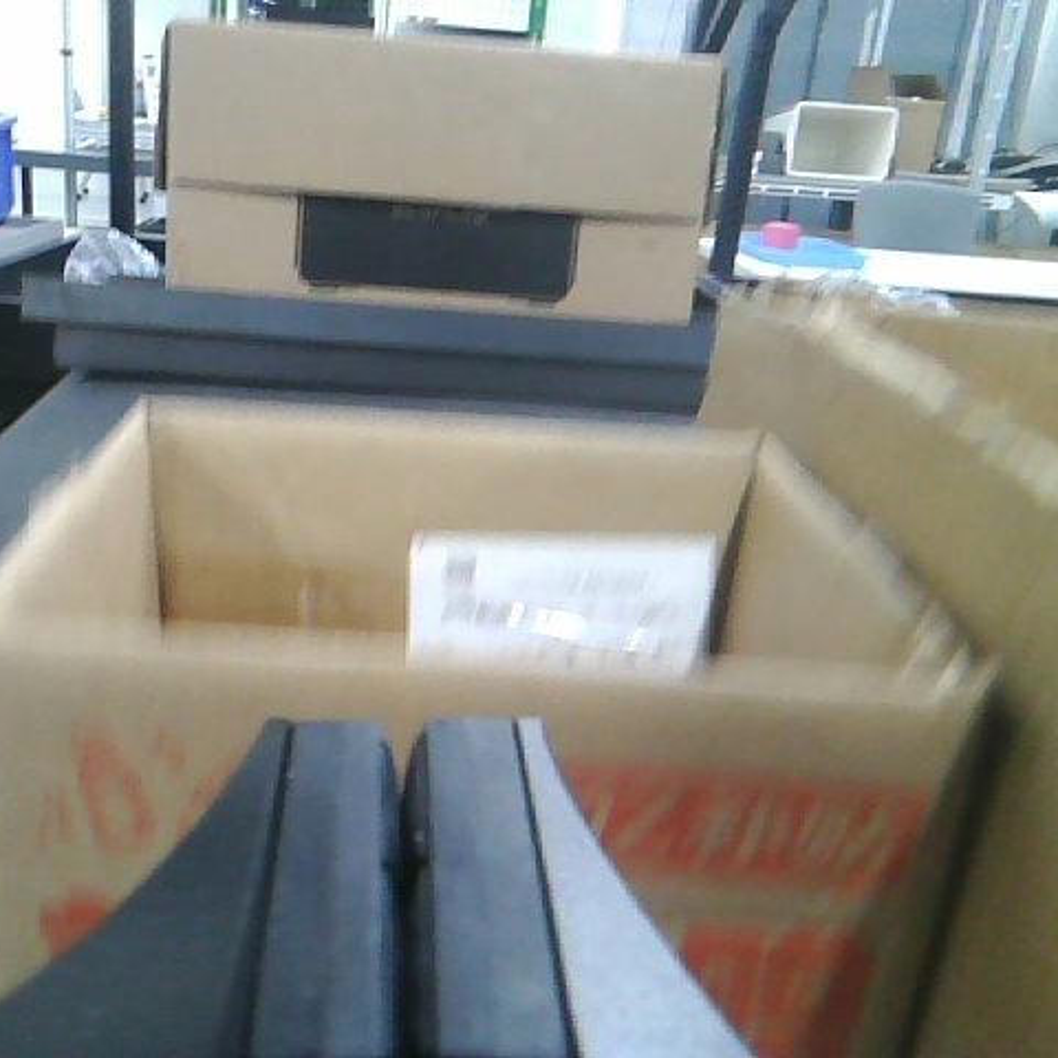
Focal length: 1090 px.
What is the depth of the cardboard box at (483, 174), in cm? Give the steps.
Physical size ≈ 44.3 cm
Edges: (168, 150), (704, 192)
Size in pixels = √((704 - 168)² + (192 - 150)²) = 538 px
Depth = focal length × physical size / size in pixels = 1090 × 44.3 / 538 = 89.8 cm
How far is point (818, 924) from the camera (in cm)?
23.5
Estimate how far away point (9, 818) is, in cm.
23.0
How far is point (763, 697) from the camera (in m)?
0.22
